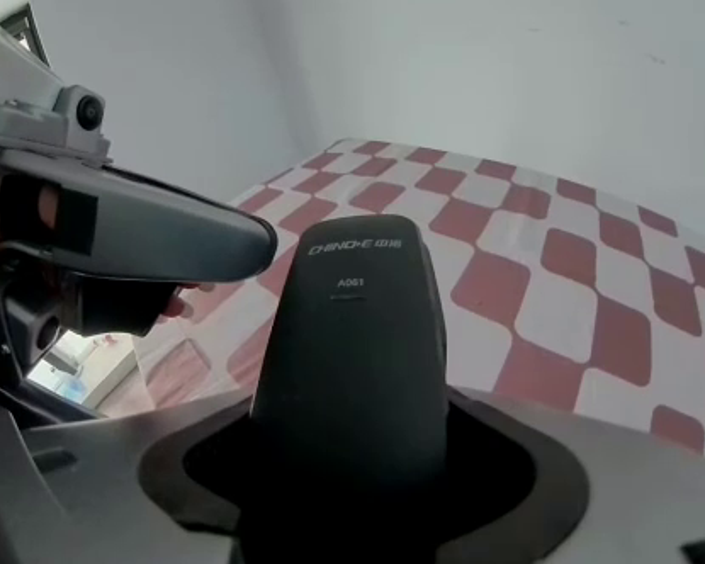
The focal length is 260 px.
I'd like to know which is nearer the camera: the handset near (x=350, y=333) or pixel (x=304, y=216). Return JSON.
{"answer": "handset near (x=350, y=333)"}
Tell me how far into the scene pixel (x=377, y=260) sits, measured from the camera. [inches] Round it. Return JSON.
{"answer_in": 4}
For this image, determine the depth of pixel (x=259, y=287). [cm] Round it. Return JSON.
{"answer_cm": 30}
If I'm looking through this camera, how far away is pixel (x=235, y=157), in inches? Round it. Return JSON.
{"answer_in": 48}
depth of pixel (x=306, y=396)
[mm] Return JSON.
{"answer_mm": 77}
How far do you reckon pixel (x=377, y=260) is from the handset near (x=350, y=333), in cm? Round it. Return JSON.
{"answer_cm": 3}
